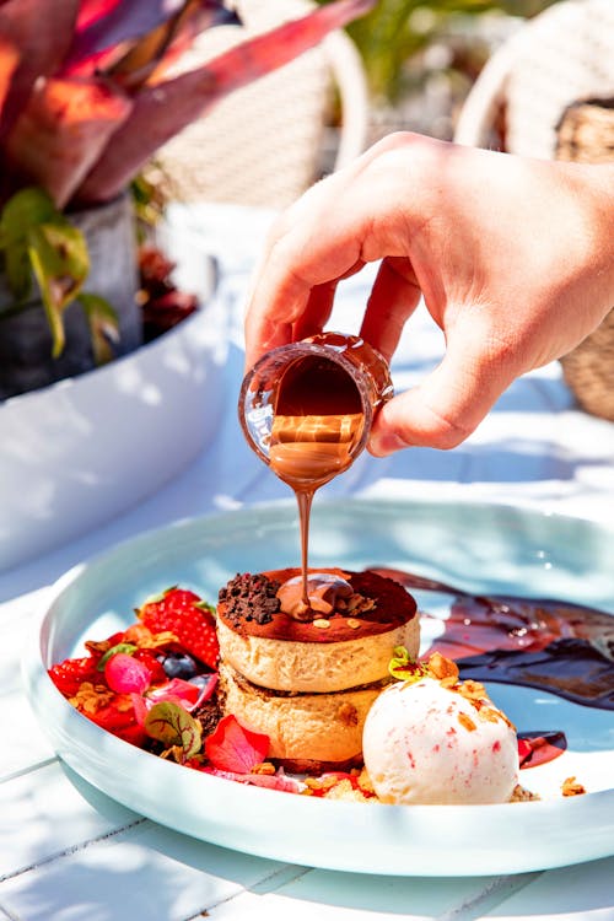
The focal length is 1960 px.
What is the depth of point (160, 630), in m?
0.80
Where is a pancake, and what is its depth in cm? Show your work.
Position in the image: (316, 637)
Endpoints: (217, 635), (419, 630)
Apparent size = √((419 − 217)² + (635 − 630)²) = 202 px
Real size ≈ 7.8 cm
Depth = focal length × real size / apparent size = 1960 × 7.8 / 202 = 75.7 cm
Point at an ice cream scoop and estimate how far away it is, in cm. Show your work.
Position in the image: (440, 744)
Endpoints: (364, 728), (517, 761)
Apparent size = √((517 − 364)² + (761 − 728)²) = 157 px
Real size ≈ 5.6 cm
Depth = focal length × real size / apparent size = 1960 × 5.6 / 157 = 69.9 cm
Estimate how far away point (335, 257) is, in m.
0.78
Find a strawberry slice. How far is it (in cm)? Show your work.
Position in the image: (183, 623)
Endpoints: (151, 598), (219, 652)
Apparent size = √((219 − 151)² + (652 − 598)²) = 87 px
Real size ≈ 3.5 cm
Depth = focal length × real size / apparent size = 1960 × 3.5 / 87 = 78.9 cm
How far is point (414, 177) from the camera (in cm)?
75.4
